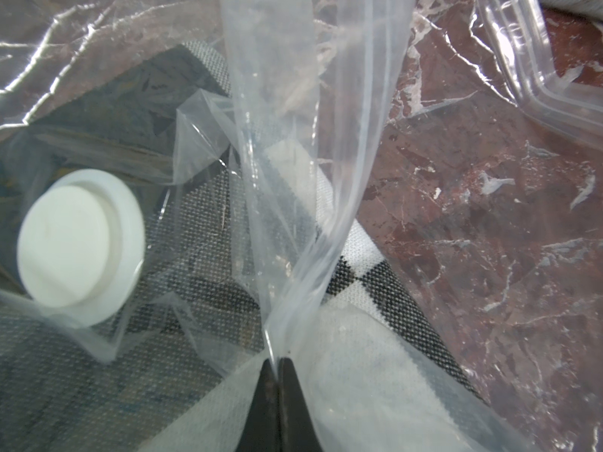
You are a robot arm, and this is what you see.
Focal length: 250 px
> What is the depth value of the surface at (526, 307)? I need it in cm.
About 15.8 cm.
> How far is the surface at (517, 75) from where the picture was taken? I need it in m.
Somewhere near 0.202 m.
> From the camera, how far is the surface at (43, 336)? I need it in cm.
10.5 cm from the camera.
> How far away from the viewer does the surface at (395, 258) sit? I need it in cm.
About 15.4 cm from the camera.
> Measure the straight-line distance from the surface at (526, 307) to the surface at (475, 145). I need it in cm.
Best guess: 9.7 cm.
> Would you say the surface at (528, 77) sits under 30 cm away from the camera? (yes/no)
yes
